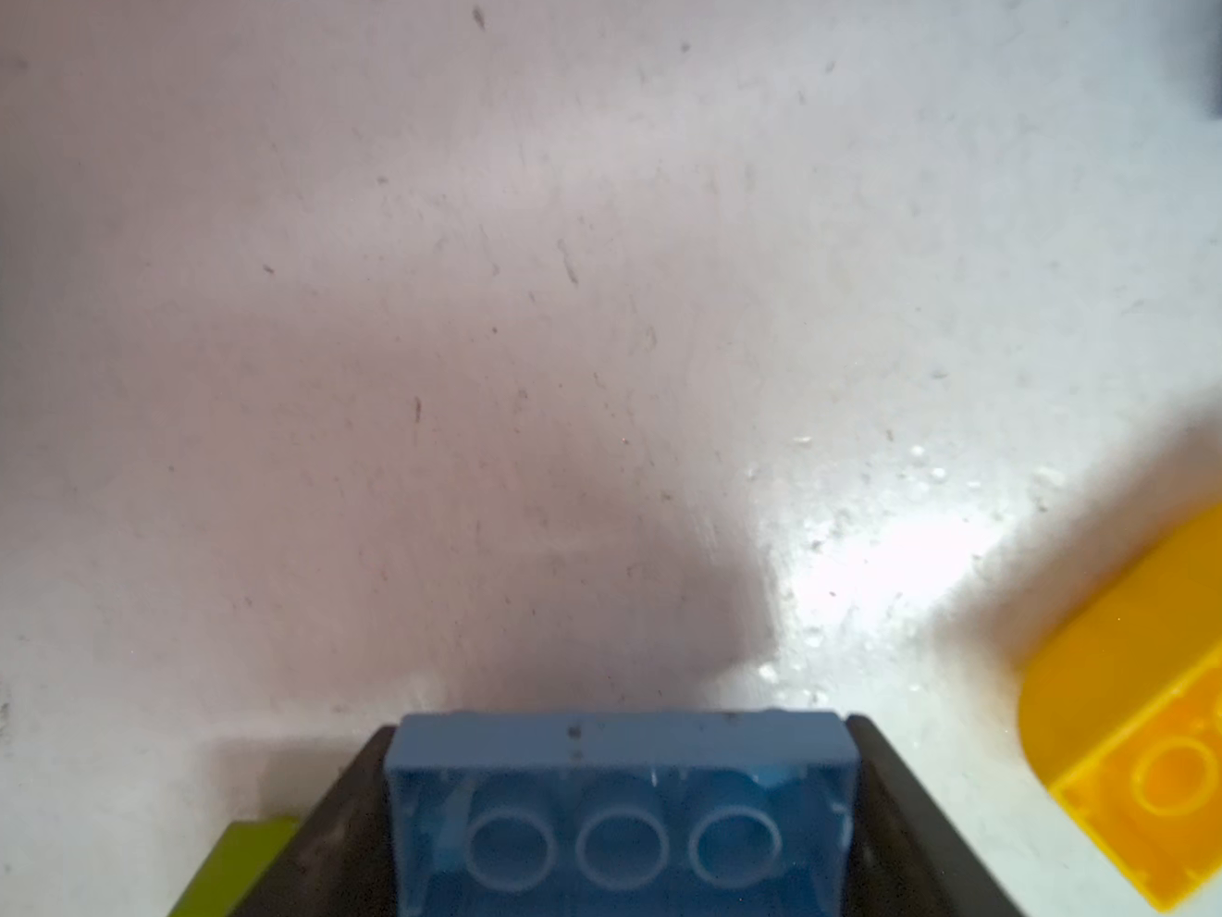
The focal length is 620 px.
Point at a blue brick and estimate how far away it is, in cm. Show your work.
Pixel: (654, 834)
Edge pixels: (394, 837), (851, 832)
Apparent span = √((851 − 394)² + (837 − 832)²) = 457 px
True span ≈ 5.9 cm
Depth = focal length × true span ÷ apparent span = 620 × 5.9 ÷ 457 = 8.0 cm
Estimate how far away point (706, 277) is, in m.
0.102
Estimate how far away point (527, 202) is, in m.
0.099
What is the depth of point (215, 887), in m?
0.104
